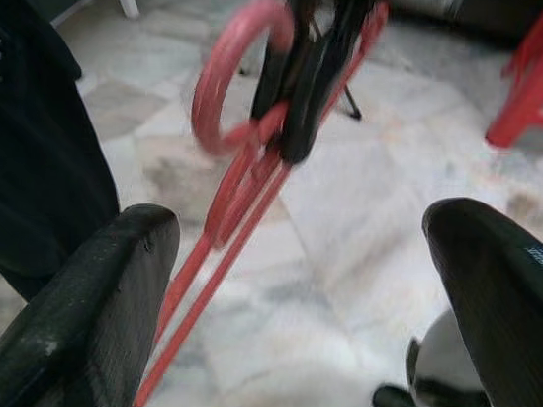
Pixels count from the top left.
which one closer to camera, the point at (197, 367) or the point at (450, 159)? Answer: point at (197, 367)
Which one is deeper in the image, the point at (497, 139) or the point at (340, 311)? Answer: point at (497, 139)
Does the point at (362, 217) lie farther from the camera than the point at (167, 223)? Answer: Yep.
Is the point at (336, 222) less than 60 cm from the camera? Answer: Nope.
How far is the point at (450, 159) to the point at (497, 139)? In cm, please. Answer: 14.0
